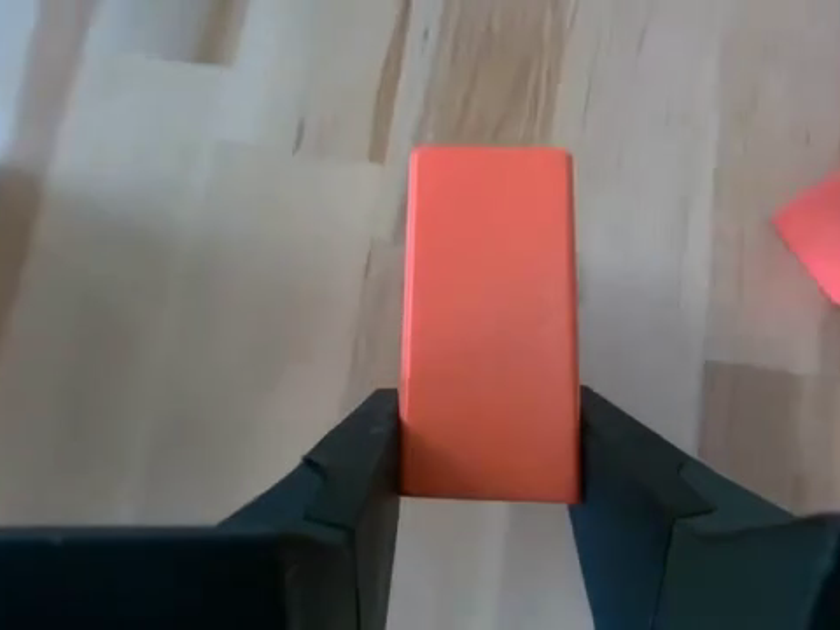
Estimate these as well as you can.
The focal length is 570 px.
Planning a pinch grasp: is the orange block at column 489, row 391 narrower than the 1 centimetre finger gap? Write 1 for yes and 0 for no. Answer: 0
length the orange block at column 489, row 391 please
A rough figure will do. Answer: Somewhere around 6 centimetres.
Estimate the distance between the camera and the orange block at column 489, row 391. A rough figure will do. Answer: I'd estimate 9 centimetres.
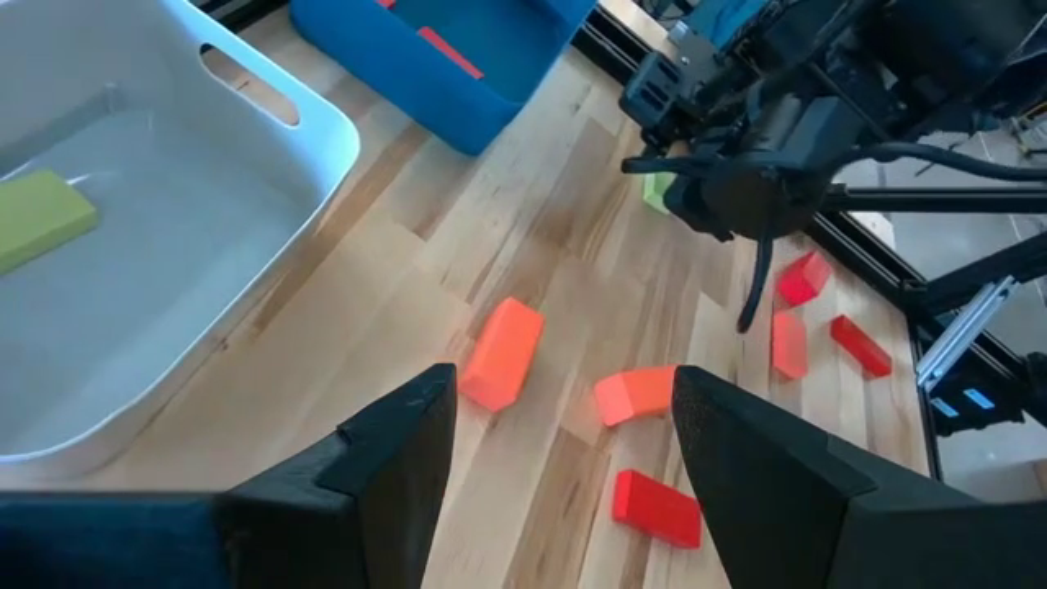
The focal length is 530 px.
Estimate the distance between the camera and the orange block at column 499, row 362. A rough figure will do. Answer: I'd estimate 31 centimetres.
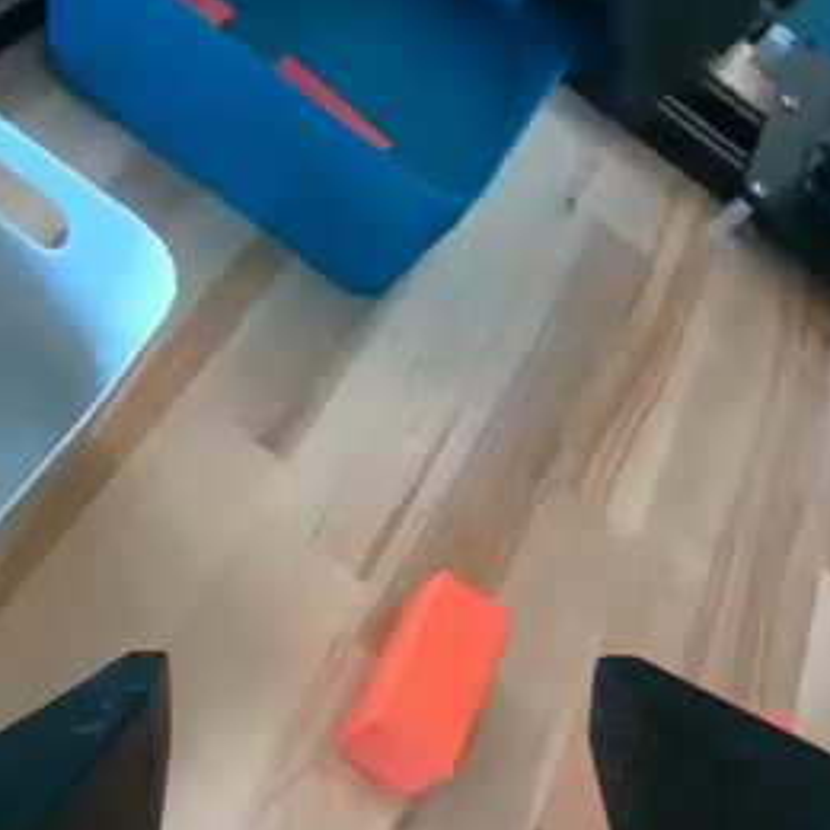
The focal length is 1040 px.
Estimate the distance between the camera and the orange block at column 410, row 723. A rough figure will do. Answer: I'd estimate 30 centimetres.
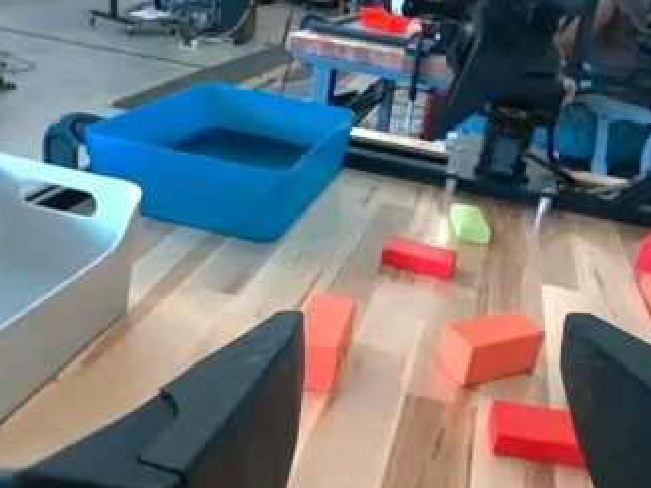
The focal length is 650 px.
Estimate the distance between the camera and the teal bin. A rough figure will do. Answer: I'd estimate 53 centimetres.
